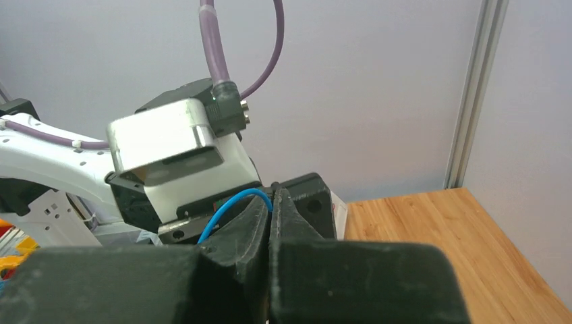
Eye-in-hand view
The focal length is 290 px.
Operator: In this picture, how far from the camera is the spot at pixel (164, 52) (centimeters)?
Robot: 58.6 cm
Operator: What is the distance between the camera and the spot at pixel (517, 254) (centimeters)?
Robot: 57.1 cm
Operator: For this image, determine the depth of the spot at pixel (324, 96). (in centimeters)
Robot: 64.6 cm
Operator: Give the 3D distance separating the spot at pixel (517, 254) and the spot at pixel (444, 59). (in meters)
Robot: 0.419 m
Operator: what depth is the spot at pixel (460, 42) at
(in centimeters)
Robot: 58.2 cm
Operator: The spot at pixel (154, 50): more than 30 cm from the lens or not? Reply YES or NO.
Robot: YES
